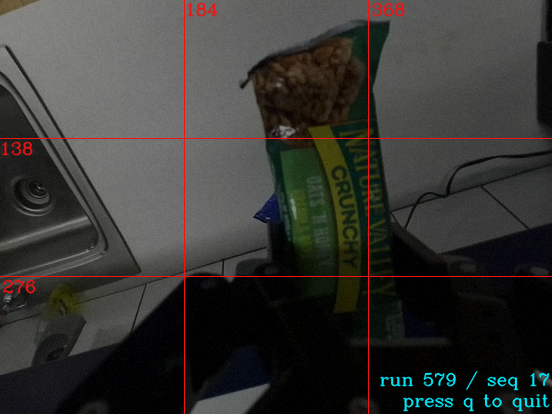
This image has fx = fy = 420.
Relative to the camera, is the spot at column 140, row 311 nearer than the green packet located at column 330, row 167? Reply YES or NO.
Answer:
NO
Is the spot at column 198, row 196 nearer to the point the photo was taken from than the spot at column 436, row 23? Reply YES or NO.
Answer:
NO
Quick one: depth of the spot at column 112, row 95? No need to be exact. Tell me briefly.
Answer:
The depth is 80 cm.
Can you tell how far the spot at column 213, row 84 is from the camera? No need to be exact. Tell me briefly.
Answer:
I'd estimate 80 cm.
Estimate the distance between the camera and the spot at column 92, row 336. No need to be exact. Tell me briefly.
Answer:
Its depth is about 81 cm.
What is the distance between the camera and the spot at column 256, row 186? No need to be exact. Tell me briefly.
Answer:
About 92 cm from the camera.
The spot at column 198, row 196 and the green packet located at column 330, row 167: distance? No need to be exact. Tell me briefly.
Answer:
I'd say 80 cm.
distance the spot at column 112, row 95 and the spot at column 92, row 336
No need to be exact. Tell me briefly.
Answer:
About 47 cm.
